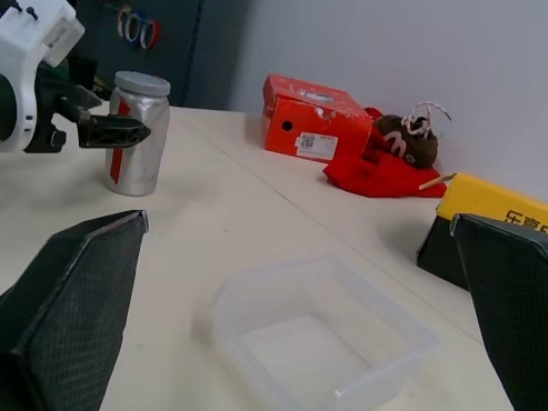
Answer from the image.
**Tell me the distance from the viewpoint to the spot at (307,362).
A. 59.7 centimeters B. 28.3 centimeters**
B.

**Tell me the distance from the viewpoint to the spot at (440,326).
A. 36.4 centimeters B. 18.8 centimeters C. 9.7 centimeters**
A.

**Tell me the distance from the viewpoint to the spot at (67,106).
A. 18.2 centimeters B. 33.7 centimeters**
B.

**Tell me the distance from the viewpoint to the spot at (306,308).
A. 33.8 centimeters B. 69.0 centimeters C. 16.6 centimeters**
A.

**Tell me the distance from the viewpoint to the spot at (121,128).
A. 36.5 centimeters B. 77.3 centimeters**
A.

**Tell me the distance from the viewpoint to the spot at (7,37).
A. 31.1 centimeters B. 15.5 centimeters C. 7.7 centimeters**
A.

